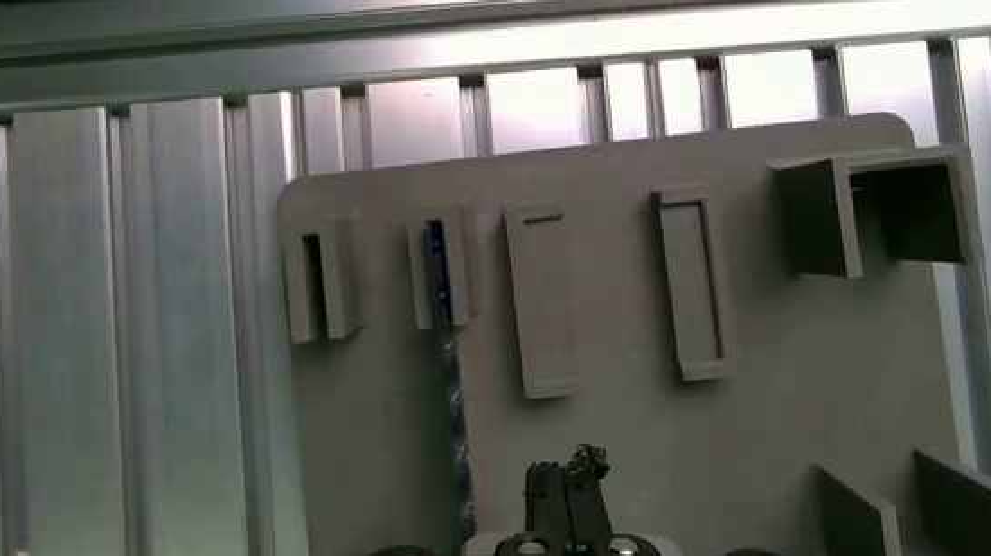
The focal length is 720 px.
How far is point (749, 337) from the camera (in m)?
0.226
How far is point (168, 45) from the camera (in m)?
0.238
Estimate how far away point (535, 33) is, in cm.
23.6
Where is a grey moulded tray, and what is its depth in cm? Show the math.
Pixel: (709, 306)
Edge pixels: (300, 420), (943, 358)
Size in pixels = √((943 − 300)² + (420 − 358)²) = 646 px
Actual size ≈ 20.6 cm
Depth = focal length × actual size / size in pixels = 720 × 20.6 / 646 = 23.0 cm
